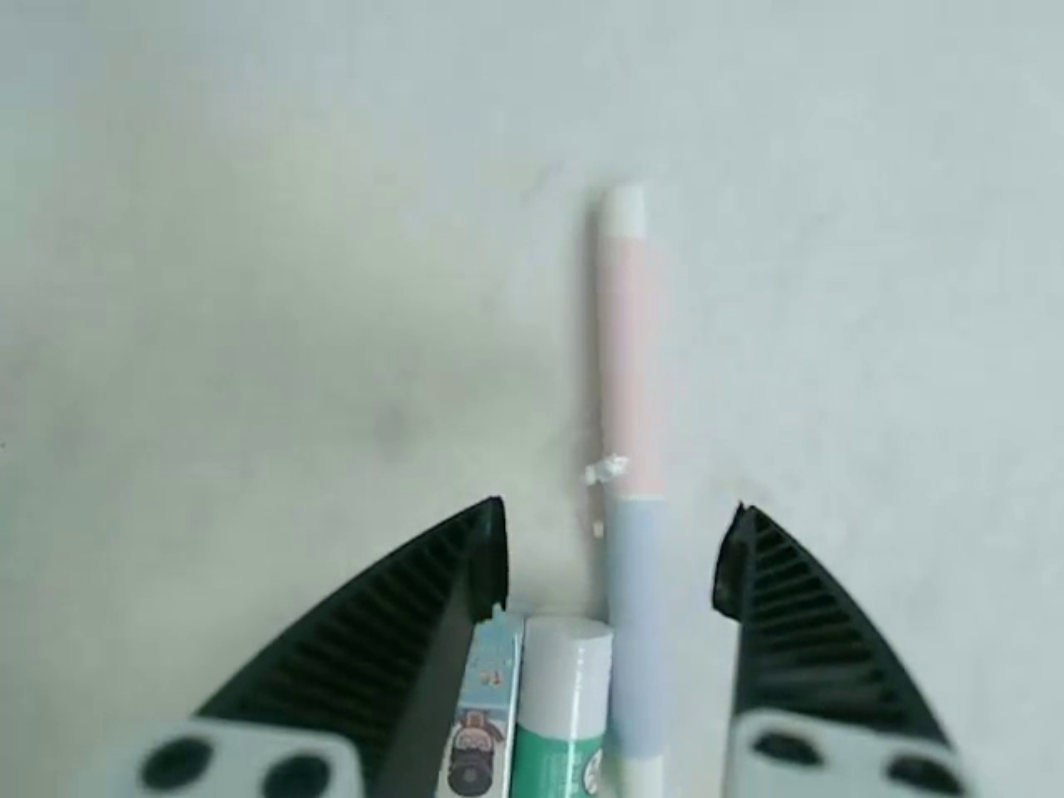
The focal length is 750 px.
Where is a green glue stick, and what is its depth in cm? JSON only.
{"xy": [562, 699], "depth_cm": 15.9}
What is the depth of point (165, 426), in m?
0.173
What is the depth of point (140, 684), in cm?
17.1
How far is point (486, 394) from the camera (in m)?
0.176
